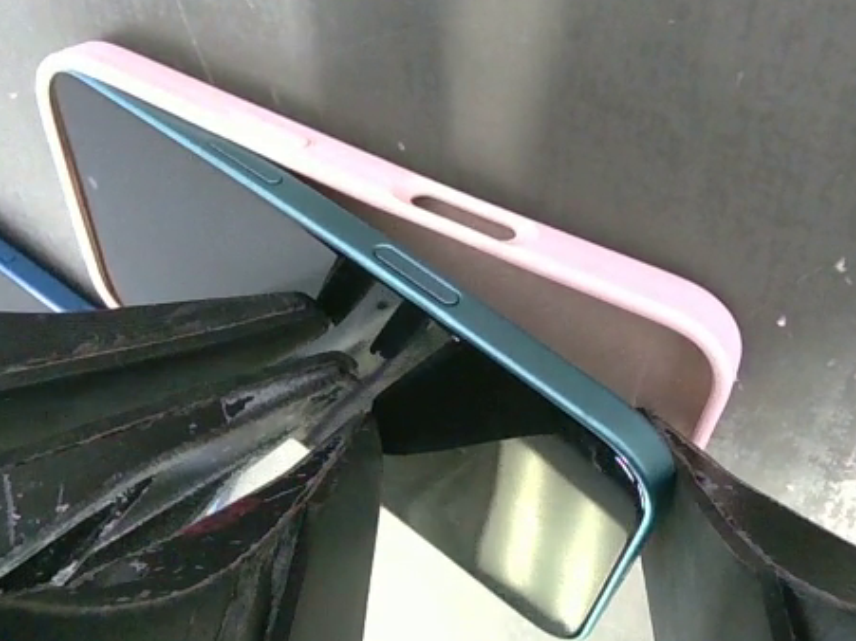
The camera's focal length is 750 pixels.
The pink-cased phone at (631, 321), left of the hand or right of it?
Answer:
right
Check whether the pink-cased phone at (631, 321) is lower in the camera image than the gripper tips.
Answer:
no
